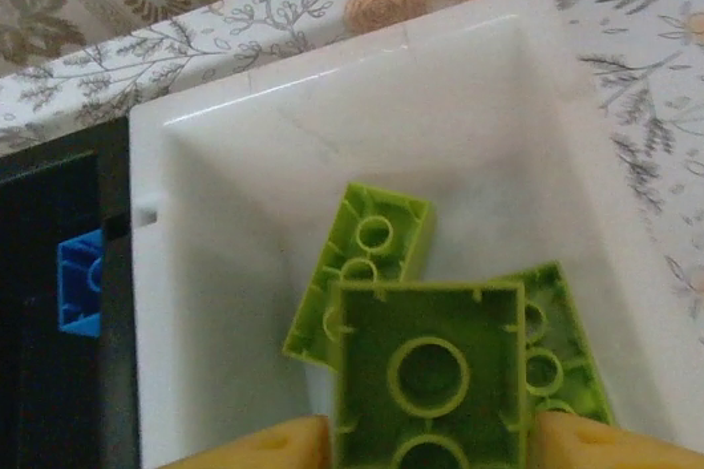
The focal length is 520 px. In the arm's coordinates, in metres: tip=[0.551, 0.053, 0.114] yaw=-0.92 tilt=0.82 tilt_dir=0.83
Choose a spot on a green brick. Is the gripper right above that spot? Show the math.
Green brick: pixel (427, 375)
Going straight down, the gripper lands at: (434, 440)
Error right in the image ≈ 0.000 m
Error up in the image ≈ 0.010 m
Image right, in the arm's axes = (cos(yaw), sin(yaw)) = (cos(-0.92), sin(-0.92)) = (0.606, -0.796)
Image up, in the arm's axes = (-sin(yaw), cos(yaw)) = (0.796, 0.606)
Move = error right × image right + error up × image up = 0.000 × (0.606, -0.796) + 0.010 × (0.796, 0.606) = (0.008, 0.006) m
Goal = tip + move = (0.551, 0.053) + (0.008, 0.006) = (0.559, 0.059) m
Length of the move = √(0.008² + 0.006²) = 0.010 m
Lined up (within 0.02 m)? 0.010 < 0.02, so yes
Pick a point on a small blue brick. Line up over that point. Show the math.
Small blue brick: pixel (81, 281)
Going straight down, the gripper lands at: (434, 440)
Error right in the image ≈ -0.128 m
Error up in the image ≈ 0.053 m
Image right, in the arm's axes = (cos(yaw), sin(yaw)) = (cos(-0.92), sin(-0.92)) = (0.606, -0.796)
Image up, in the arm's axes = (-sin(yaw), cos(yaw)) = (0.796, 0.606)
Move = error right × image right + error up × image up = -0.128 × (0.606, -0.796) + 0.053 × (0.796, 0.606) = (-0.035, 0.134) m
Goal = tip + move = (0.551, 0.053) + (-0.035, 0.134) = (0.516, 0.187) m
Length of the move = √((-0.035)² + 0.134²) = 0.138 m
Already lined up (within 0.02 m)? 0.138 ≥ 0.02, so no
